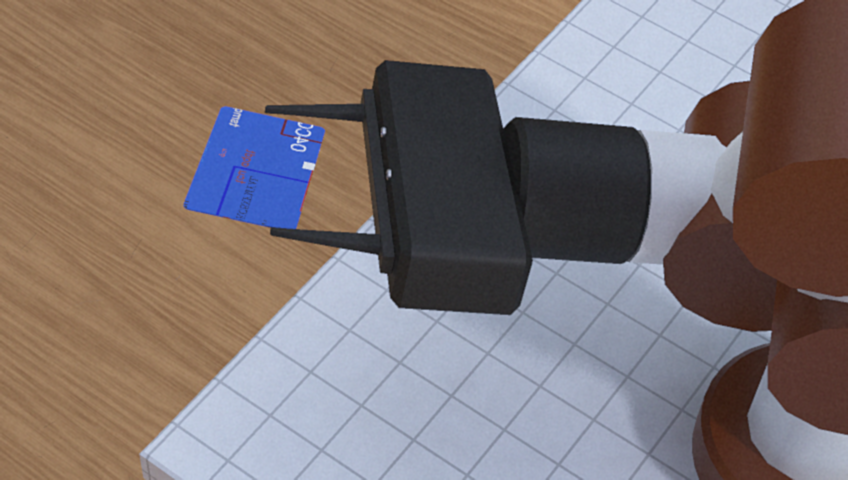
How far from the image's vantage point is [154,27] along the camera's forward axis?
219.2cm

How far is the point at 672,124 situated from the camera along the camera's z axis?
3.464 ft

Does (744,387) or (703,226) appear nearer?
(703,226)

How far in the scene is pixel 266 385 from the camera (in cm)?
92.2

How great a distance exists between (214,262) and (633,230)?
120.4cm

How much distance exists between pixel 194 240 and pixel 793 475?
1221mm

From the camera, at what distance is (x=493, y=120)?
0.840m

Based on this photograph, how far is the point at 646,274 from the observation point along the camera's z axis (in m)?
0.982

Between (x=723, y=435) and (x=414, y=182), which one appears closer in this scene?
(x=414, y=182)

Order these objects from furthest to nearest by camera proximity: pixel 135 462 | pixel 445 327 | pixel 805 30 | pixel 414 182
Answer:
pixel 135 462 > pixel 445 327 > pixel 414 182 > pixel 805 30

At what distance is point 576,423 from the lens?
918mm

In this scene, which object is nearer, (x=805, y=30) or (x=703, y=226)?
(x=805, y=30)

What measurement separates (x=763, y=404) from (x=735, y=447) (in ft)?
0.110

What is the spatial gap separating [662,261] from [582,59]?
11.06 inches

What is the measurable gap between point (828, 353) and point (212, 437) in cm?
33.9

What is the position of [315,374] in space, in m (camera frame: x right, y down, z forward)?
(-0.061, 0.075, 0.928)

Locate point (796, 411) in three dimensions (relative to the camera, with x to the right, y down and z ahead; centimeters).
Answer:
(17.7, 8.2, 78.9)

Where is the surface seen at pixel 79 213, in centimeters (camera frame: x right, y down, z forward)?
(-41.5, -3.2, 199.9)

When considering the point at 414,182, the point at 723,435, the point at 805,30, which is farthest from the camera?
the point at 723,435

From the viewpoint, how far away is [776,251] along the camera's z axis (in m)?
0.701

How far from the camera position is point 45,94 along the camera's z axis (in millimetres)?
2111

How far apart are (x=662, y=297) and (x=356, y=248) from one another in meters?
0.263

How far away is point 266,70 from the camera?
2.156m
